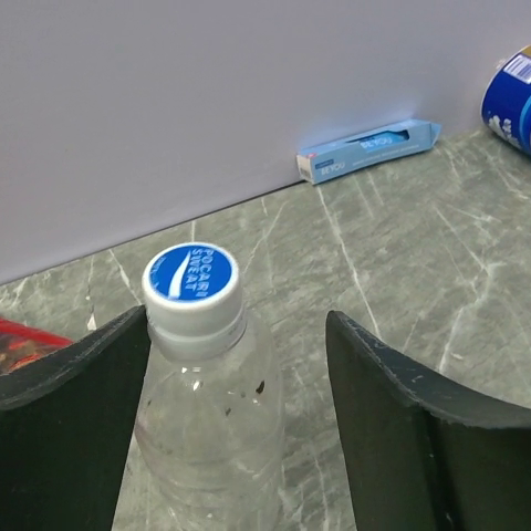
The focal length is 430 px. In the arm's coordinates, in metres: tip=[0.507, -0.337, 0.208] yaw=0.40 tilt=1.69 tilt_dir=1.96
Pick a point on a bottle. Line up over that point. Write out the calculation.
Bottle: pixel (210, 404)
Going straight down, the gripper lands at: (238, 319)
Gap right in the image ≈ -0.012 m
Gap up in the image ≈ -0.020 m
Image right, in the arm's axes = (cos(yaw), sin(yaw)) = (cos(0.40), sin(0.40)) = (0.921, 0.389)
Image up, in the arm's axes = (-sin(yaw), cos(yaw)) = (-0.389, 0.921)
Move = gap right × image right + gap up × image up = -0.012 × (0.921, 0.389) + (-0.020) × (-0.389, 0.921) = (-0.003, -0.023) m
New position = tip + move = (0.507, -0.337) + (-0.003, -0.023) = (0.504, -0.360) m
Distance to move = √((-0.003)² + (-0.023)²) = 0.023 m
Lined up already (within 0.02 m)? 0.023 ≥ 0.02, so no
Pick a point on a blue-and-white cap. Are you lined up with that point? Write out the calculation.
Blue-and-white cap: pixel (191, 282)
Going straight down, the gripper lands at: (238, 319)
Gap right in the image ≈ -0.011 m
Gap up in the image ≈ -0.008 m, after correcting for the viewing angle (in raw pixels, the point is above the landing spot)
Image right, in the arm's axes = (cos(yaw), sin(yaw)) = (cos(0.40), sin(0.40)) = (0.921, 0.389)
Image up, in the arm's axes = (-sin(yaw), cos(yaw)) = (-0.389, 0.921)
Move = gap right × image right + gap up × image up = -0.011 × (0.921, 0.389) + (-0.008) × (-0.389, 0.921) = (-0.007, -0.012) m
New position = tip + move = (0.507, -0.337) + (-0.007, -0.012) = (0.500, -0.349) m
Distance to move = √((-0.007)² + (-0.012)²) = 0.014 m
Lined up (within 0.02 m)? 0.014 < 0.02, so yes
